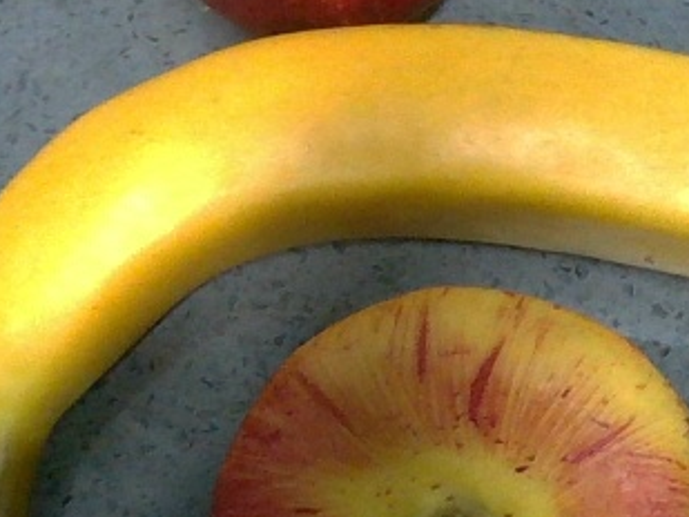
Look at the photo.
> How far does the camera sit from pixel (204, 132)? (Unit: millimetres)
Around 154 mm
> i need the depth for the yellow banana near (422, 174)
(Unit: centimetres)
Around 15.2 cm
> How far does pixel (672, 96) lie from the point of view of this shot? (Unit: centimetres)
Around 15.2 cm
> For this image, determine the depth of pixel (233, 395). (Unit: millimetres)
Around 174 mm
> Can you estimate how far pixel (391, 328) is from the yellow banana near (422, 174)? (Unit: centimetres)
Around 4.2 cm
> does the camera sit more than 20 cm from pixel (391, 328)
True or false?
False
